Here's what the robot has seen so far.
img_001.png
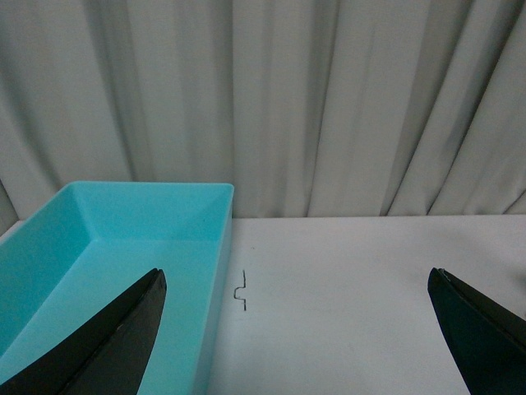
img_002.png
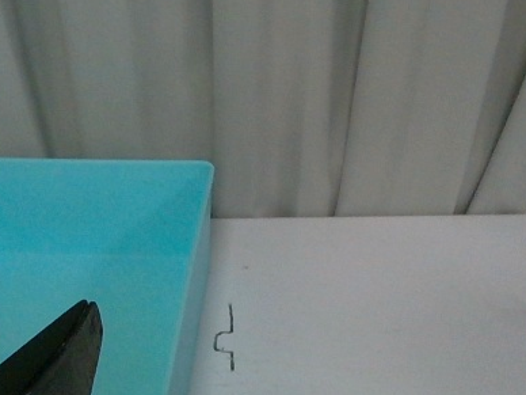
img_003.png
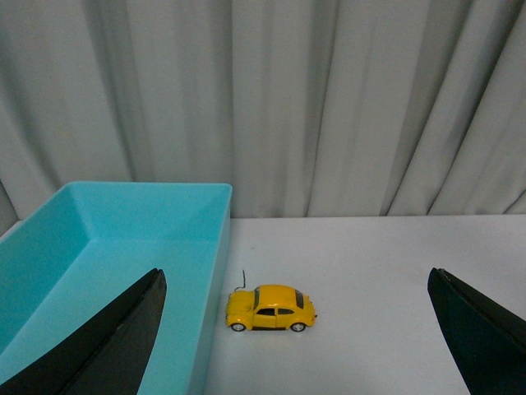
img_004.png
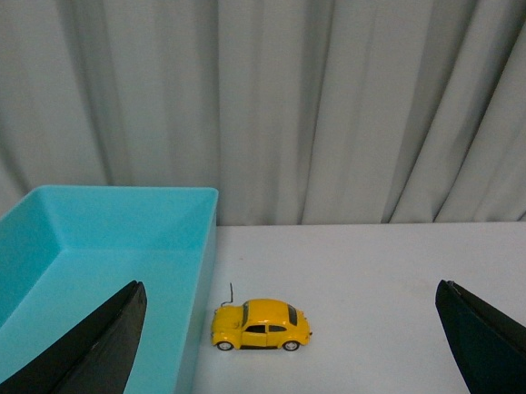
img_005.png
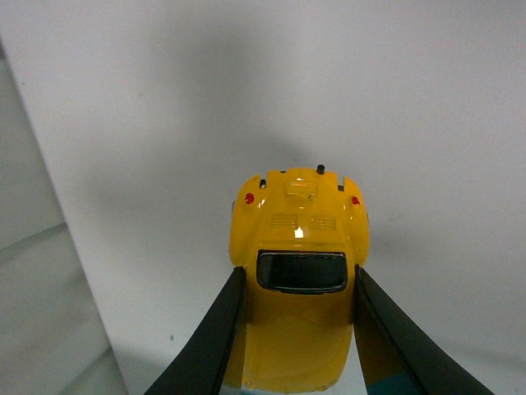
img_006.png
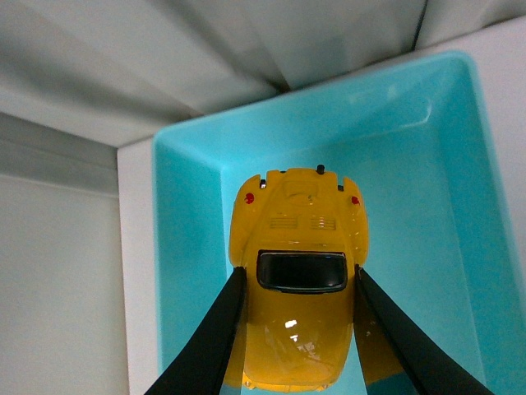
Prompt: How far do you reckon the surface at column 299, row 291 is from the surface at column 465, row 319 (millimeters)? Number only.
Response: 239

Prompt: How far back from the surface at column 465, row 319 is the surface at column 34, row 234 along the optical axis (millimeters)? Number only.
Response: 62

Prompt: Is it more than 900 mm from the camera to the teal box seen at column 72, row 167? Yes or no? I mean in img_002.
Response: no

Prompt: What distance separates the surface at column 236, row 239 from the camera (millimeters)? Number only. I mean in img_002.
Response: 545

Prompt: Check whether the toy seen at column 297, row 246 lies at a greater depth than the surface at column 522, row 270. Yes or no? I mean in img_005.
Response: no

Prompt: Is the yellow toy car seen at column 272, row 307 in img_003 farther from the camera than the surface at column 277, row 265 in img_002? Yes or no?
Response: no

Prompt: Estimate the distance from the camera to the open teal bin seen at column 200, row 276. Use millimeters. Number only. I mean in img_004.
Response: 328

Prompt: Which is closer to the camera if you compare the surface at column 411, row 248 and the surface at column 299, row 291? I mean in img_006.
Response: surface at column 299, row 291

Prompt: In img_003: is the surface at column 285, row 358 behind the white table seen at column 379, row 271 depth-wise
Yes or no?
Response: no

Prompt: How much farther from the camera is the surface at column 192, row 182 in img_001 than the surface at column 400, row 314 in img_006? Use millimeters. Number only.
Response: 450

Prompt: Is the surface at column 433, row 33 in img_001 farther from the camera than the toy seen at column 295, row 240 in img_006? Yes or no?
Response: yes

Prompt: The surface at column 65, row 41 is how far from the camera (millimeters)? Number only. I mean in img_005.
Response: 207

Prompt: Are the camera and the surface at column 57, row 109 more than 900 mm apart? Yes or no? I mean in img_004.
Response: no

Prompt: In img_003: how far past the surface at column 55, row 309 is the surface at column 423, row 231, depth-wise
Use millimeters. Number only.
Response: 149

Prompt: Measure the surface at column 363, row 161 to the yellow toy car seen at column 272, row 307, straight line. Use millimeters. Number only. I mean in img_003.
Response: 270

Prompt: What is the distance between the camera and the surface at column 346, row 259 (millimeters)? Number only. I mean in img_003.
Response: 489

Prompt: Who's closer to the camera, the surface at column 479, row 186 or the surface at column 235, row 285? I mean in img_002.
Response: surface at column 235, row 285

